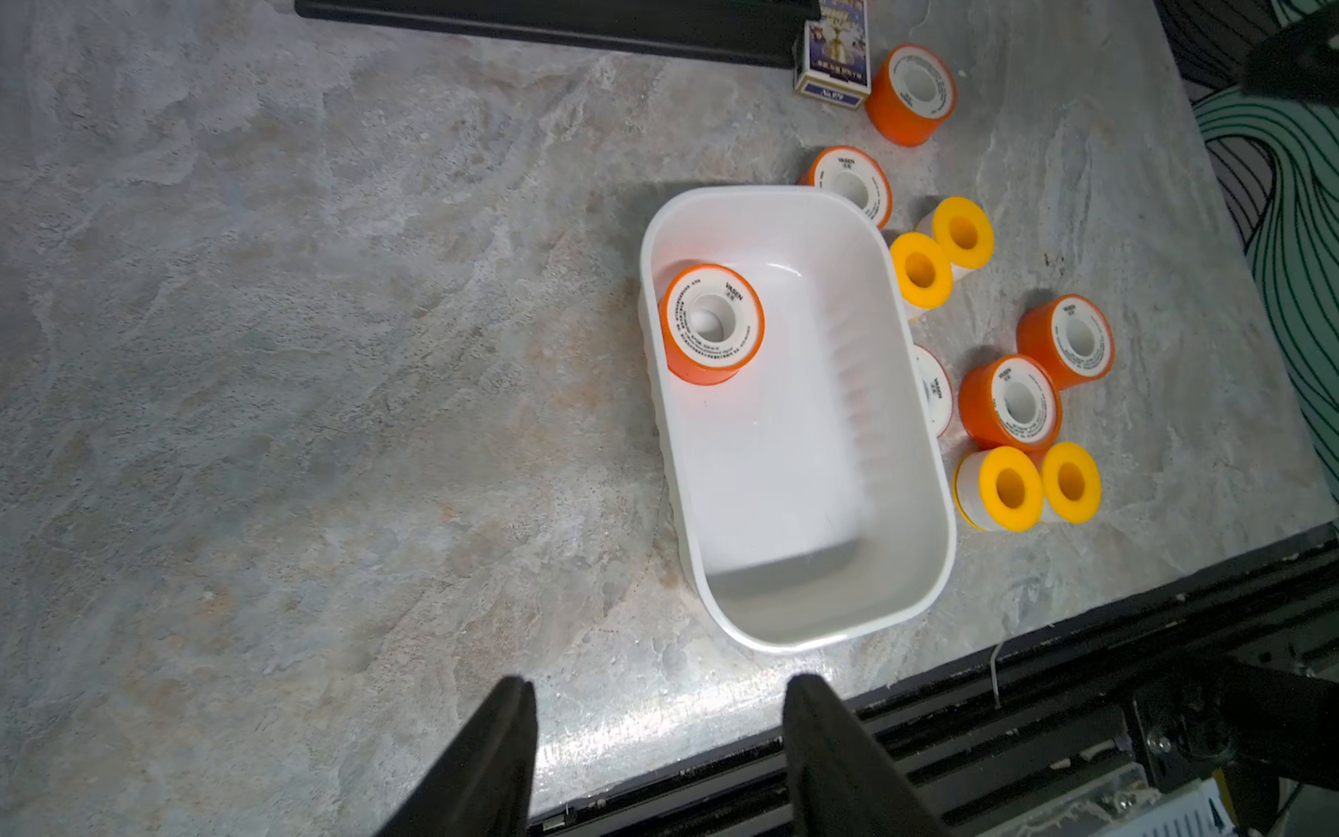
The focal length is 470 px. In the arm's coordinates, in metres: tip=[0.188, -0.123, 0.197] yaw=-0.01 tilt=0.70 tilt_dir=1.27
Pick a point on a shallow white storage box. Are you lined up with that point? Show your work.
Shallow white storage box: at (802, 451)
Where the gripper would land if lowered vertically: (588, 580)
Gap right in the image ≈ 0.142 m
Gap up in the image ≈ 0.075 m
Image right, in the arm's axes = (cos(yaw), sin(yaw)) = (cos(-0.01), sin(-0.01)) = (1.000, -0.010)
Image up, in the arm's axes = (-sin(yaw), cos(yaw)) = (0.010, 1.000)
Move = gap right × image right + gap up × image up = 0.142 × (1.000, -0.010) + 0.075 × (0.010, 1.000) = (0.143, 0.074) m
New position = tip + move = (0.188, -0.123) + (0.143, 0.074) = (0.331, -0.049) m
Length of the move = √(0.143² + 0.074²) = 0.161 m
Lined up (within 0.02 m)? 0.161 ≥ 0.02, so no
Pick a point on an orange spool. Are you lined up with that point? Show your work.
Orange spool: at (1067, 338)
Where the gripper would land if lowered vertically: (588, 580)
Gap right in the image ≈ 0.378 m
Gap up in the image ≈ 0.166 m
Image right, in the arm's axes = (cos(yaw), sin(yaw)) = (cos(-0.01), sin(-0.01)) = (1.000, -0.010)
Image up, in the arm's axes = (-sin(yaw), cos(yaw)) = (0.010, 1.000)
Move = gap right × image right + gap up × image up = 0.378 × (1.000, -0.010) + 0.166 × (0.010, 1.000) = (0.380, 0.162) m
New position = tip + move = (0.188, -0.123) + (0.380, 0.162) = (0.568, 0.039) m
Length of the move = √(0.380² + 0.162²) = 0.413 m
Lined up (within 0.02 m)? 0.413 ≥ 0.02, so no
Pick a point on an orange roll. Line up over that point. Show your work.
Orange roll: at (1011, 411)
Where the gripper would land if lowered vertically: (588, 580)
Gap right in the image ≈ 0.321 m
Gap up in the image ≈ 0.109 m
Image right, in the arm's axes = (cos(yaw), sin(yaw)) = (cos(-0.01), sin(-0.01)) = (1.000, -0.010)
Image up, in the arm's axes = (-sin(yaw), cos(yaw)) = (0.010, 1.000)
Move = gap right × image right + gap up × image up = 0.321 × (1.000, -0.010) + 0.109 × (0.010, 1.000) = (0.322, 0.106) m
New position = tip + move = (0.188, -0.123) + (0.322, 0.106) = (0.510, -0.017) m
Length of the move = √(0.322² + 0.106²) = 0.339 m
Lined up to begin with (within 0.02 m)? 0.339 ≥ 0.02, so no
